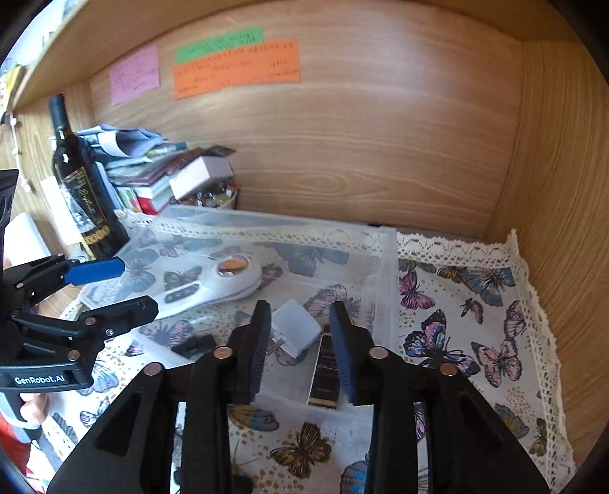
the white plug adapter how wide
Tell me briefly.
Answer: Just about 39 mm.
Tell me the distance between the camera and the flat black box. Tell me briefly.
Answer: It's roughly 163 mm from the lens.
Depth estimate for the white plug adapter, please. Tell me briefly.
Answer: The camera is 174 mm from the white plug adapter.
